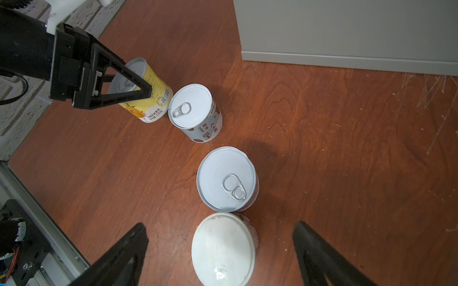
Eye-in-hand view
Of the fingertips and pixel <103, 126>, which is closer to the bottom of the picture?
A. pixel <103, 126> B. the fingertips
B. the fingertips
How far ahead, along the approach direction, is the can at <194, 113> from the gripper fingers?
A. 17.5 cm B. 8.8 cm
A. 17.5 cm
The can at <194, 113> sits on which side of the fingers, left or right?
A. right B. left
B. left
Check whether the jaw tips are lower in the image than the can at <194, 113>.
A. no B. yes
B. yes
